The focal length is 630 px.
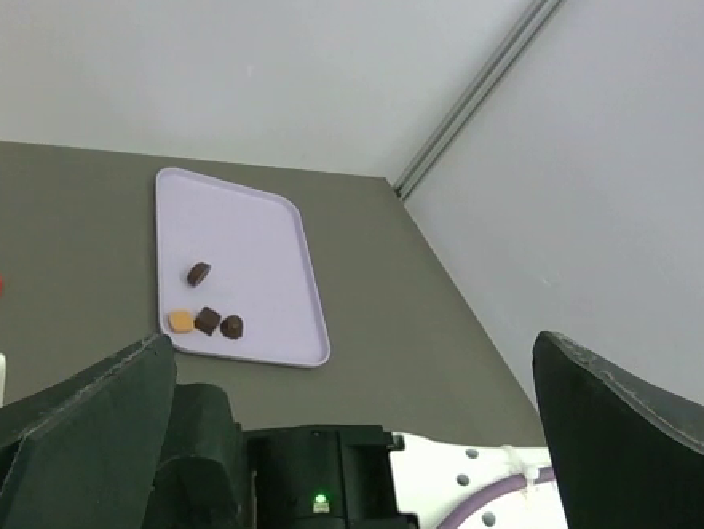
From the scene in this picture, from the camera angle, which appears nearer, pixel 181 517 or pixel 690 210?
pixel 181 517

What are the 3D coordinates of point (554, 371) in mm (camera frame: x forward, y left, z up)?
(133, -43, -23)

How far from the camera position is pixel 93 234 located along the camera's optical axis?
74.1 cm

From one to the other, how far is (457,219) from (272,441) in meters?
0.873

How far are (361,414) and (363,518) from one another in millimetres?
485

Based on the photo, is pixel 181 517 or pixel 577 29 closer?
pixel 181 517

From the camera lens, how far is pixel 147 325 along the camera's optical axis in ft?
2.279

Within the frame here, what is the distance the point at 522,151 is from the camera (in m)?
1.037

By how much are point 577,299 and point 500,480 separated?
0.703m

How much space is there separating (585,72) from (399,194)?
0.409 m

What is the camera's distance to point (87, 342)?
25.21 inches

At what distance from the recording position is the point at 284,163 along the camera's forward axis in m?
1.042

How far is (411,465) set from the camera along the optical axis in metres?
0.315

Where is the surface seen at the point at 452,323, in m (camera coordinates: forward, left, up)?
(1.000, -0.161, -0.095)

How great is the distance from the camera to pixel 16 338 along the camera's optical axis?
23.81 inches

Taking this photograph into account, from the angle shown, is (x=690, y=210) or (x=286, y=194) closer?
(x=690, y=210)

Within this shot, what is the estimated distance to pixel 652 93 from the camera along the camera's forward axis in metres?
0.874

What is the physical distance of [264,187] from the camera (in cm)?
97.8

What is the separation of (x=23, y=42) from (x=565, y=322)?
2.728 ft

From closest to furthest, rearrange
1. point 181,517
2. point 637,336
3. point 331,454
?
point 181,517 → point 331,454 → point 637,336

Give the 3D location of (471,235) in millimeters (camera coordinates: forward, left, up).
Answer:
(1120, -214, 51)

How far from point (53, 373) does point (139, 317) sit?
11.8 cm

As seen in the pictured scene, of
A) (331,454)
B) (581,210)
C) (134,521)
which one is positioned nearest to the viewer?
(134,521)
